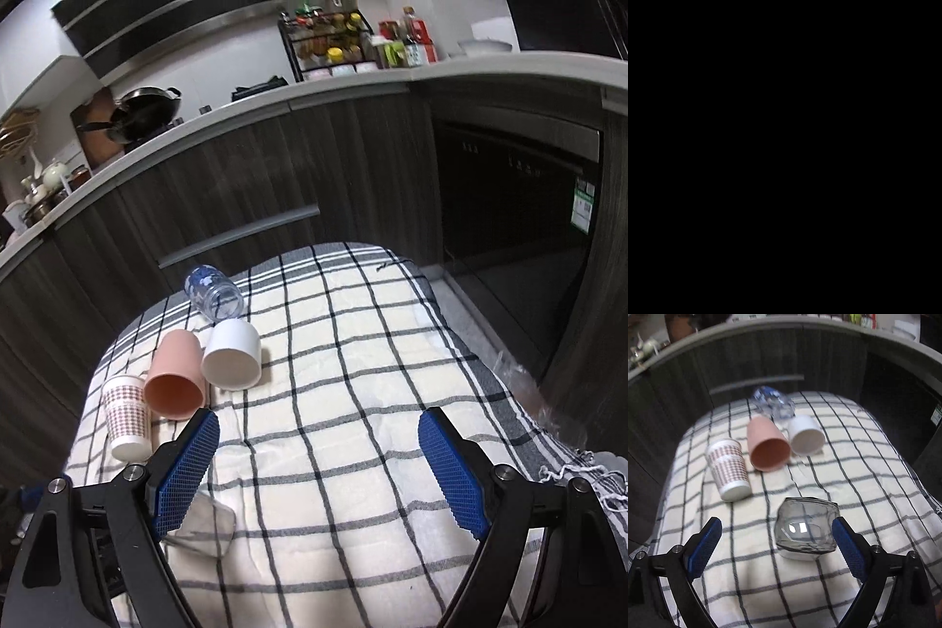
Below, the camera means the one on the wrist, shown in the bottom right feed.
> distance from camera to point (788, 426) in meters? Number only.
0.283
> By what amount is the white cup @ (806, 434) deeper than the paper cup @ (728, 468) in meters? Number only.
0.041
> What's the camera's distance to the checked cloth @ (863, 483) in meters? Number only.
0.251
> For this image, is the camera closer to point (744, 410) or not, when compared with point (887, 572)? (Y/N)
N.
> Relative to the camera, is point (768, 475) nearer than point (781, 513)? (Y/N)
N.
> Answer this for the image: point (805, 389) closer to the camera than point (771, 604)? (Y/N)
N.
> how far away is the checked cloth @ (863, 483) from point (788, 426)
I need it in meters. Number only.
0.178
